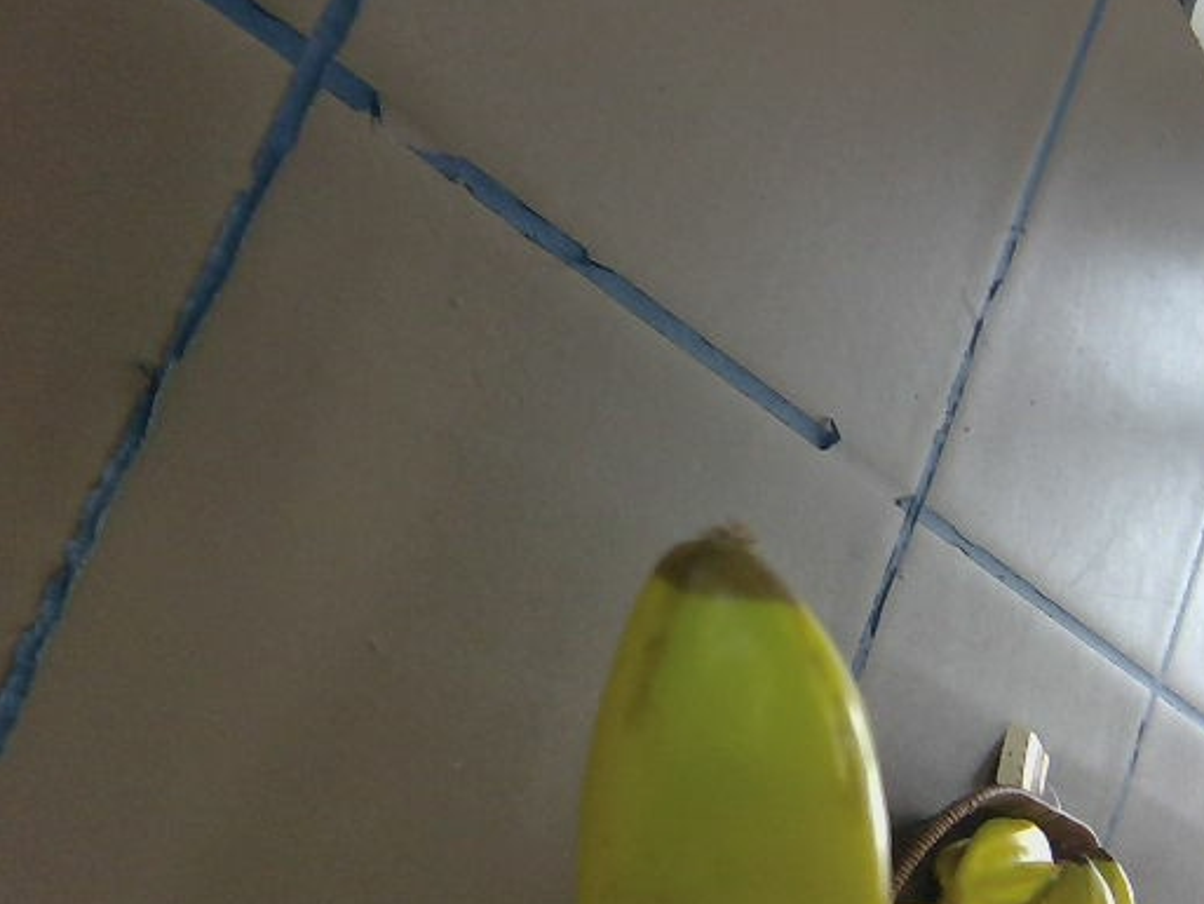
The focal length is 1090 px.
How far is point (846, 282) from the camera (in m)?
0.495
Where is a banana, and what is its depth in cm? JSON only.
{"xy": [733, 825], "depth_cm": 11.9}
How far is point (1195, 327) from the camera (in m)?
0.715
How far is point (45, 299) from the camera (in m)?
0.295
